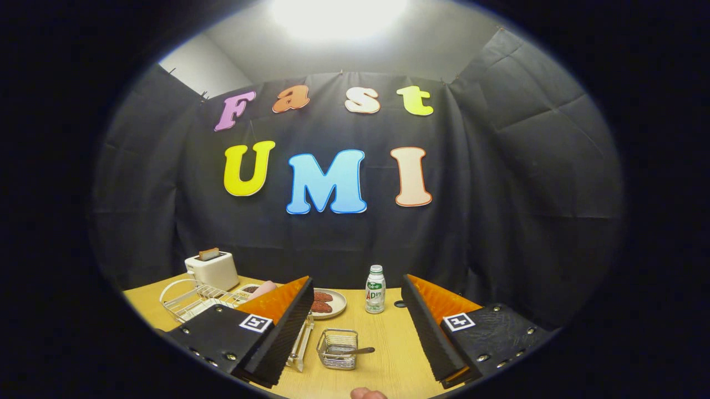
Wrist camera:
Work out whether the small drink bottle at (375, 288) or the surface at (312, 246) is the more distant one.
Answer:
the surface at (312, 246)
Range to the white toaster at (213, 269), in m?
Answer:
Around 0.461 m.
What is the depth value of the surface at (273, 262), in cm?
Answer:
It's about 72.3 cm away.
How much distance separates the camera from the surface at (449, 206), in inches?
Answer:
Close to 29.9 in.
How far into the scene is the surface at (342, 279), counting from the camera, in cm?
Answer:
About 71.6 cm.
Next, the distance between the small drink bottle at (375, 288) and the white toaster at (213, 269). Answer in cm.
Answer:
approx 57.5 cm
